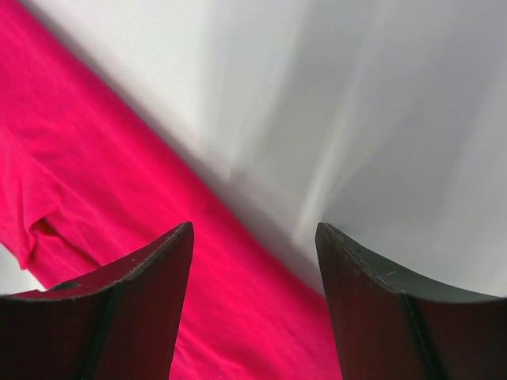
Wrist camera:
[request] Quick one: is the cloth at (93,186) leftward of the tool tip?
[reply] Yes.
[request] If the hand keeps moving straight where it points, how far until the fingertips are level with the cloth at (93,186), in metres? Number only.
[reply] 0.056
